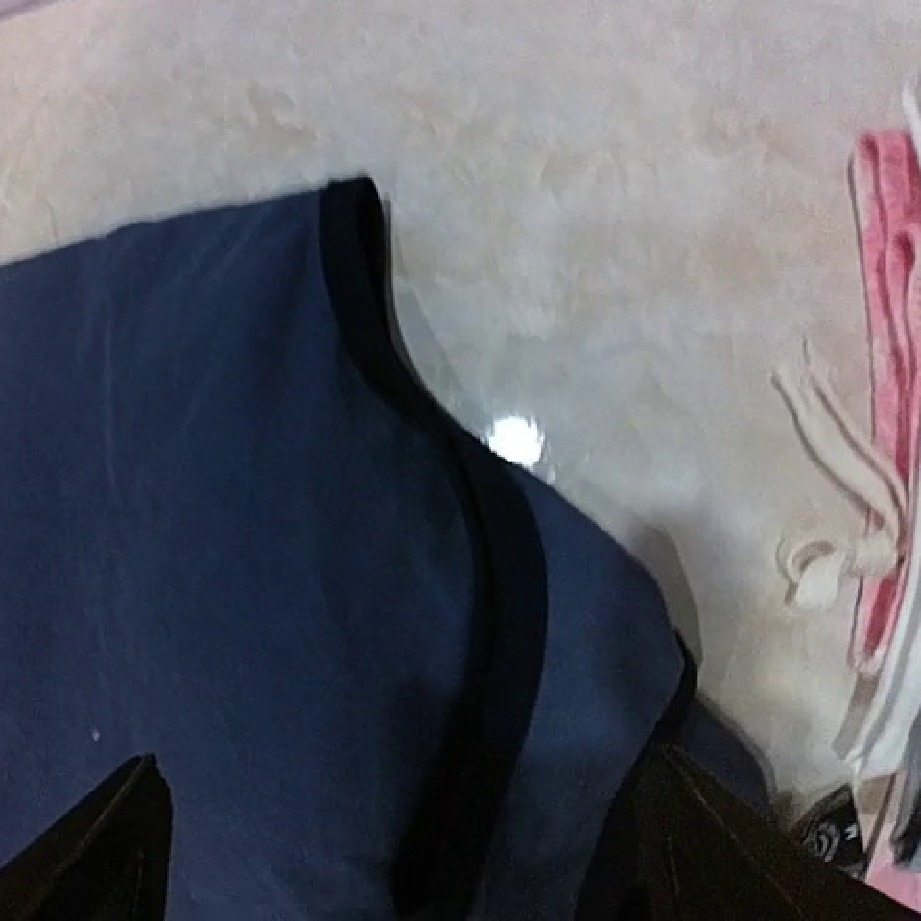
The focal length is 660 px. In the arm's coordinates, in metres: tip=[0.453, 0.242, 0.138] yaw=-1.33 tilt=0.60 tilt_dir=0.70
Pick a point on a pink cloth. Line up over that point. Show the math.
Pink cloth: at (889, 190)
Spot straight below the gripper: (506, 656)
Error right in the picture ~ 0.144 m
Error up in the picture ~ 0.146 m
Picture right, in the arm's axes = (cos(yaw), sin(yaw)) = (cos(-1.33), sin(-1.33)) = (0.238, -0.971)
Picture up, in the arm's axes = (-sin(yaw), cos(yaw)) = (0.971, 0.238)
Move = error right * picture right + error up * picture up = 0.144 * (0.238, -0.971) + 0.146 * (0.971, 0.238) = (0.176, -0.105) m
Target = tip + move = (0.453, 0.242) + (0.176, -0.105) = (0.629, 0.137) m
Distance to move = sqrt(0.176**2 + (-0.105)**2) = 0.205 m
Lined up before moving (within 0.02 m)? 0.205 >= 0.02, so no
